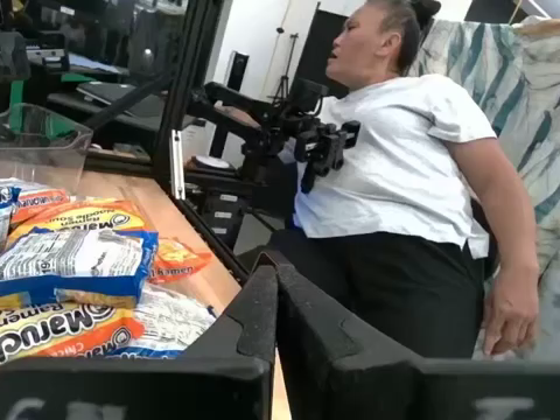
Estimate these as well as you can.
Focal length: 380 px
how far sideways is the packet at [68, 266] from the tool tip
12.3 centimetres left

how far forward must the claw go to be level with the packet at [68, 266]
12.6 centimetres

